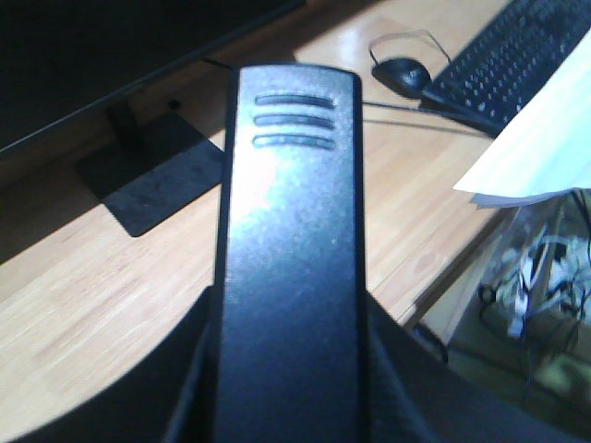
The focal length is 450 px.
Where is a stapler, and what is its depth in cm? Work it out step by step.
Location: (291, 232)
Endpoints: (216, 254), (364, 252)
Apparent size = √((364 - 216)² + (254 - 252)²) = 148 px
Real size ≈ 3.1 cm
Distance = focal length × real size / apparent size = 450 × 3.1 / 148 = 9.4 cm
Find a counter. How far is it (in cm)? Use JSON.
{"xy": [84, 305], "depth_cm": 52.7}
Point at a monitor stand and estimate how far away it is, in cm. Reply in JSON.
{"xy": [152, 185], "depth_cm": 63.1}
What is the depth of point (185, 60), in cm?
53.9
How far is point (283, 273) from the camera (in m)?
0.091
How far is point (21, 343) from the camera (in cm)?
50.5
